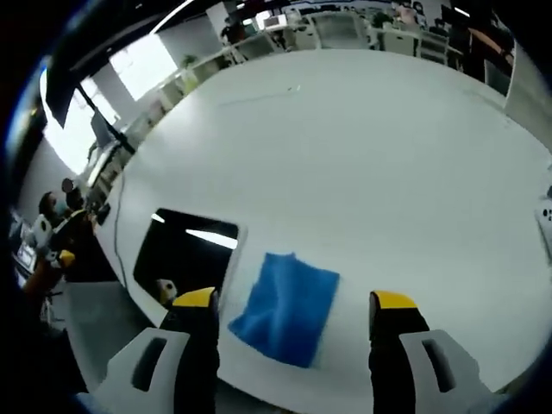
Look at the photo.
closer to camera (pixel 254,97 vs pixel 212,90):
Pixel 254,97.
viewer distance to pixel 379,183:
0.217 meters.
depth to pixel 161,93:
2.931 meters.
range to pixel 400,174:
0.214 meters.
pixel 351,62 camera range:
0.473 meters.
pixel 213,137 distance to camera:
0.385 meters.
